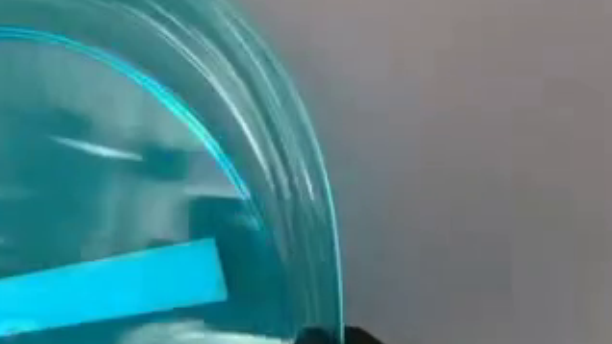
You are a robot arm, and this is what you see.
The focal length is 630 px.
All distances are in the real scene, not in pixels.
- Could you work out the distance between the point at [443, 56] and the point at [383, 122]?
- Around 1.4 cm, point to point.
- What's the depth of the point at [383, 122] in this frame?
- It's roughly 10.9 cm from the lens.
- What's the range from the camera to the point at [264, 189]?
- Around 11.4 cm.
